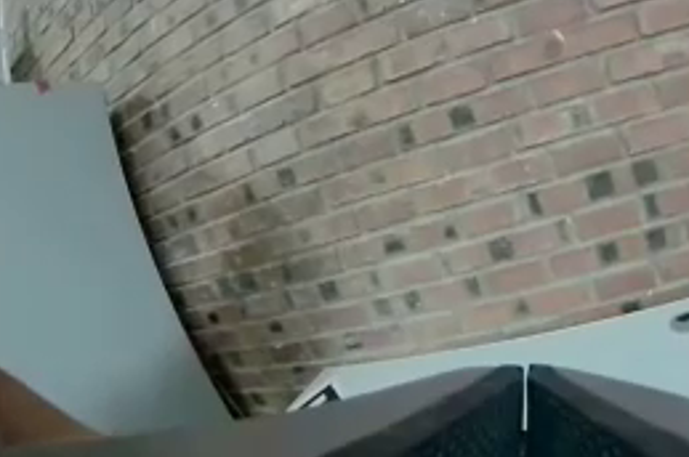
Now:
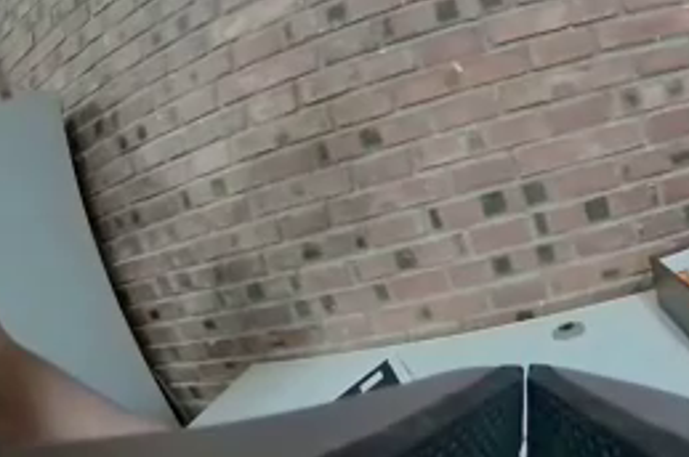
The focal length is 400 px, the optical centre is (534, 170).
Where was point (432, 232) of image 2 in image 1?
[531, 219]
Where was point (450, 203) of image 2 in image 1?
[552, 186]
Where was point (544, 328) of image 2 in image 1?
[657, 319]
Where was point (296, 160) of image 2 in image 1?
[376, 144]
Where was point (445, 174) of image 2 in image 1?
[546, 154]
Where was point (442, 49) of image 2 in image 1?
[541, 16]
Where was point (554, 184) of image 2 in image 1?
[666, 162]
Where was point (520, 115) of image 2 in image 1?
[629, 87]
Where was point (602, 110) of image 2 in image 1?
out of view
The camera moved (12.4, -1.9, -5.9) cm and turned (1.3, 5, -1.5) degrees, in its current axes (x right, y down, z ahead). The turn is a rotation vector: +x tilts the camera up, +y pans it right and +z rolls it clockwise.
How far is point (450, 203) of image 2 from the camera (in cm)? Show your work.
Same point in image 1: (552, 186)
Lens distortion: small
Without the rotation = (552, 186) rotated by (-1.3, -5, 1.5) degrees = (517, 195)
Disparity in x = 517 − 450 = 67 px
Pixels from centre = 517 − 534 = -17 px
Depth = (focal length × move right − pixels from centre × move ahead) / disparity = (400 × 12.4 − (-17) × (-5.9)) / 67 = (4960 − 100.3) / 67 = 4859.7 / 67 = 72.5 cm
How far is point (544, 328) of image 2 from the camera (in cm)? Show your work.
Same point in image 1: (657, 319)
Lens distortion: too large to triangulate
Estimated depth ≈ 68.8 cm
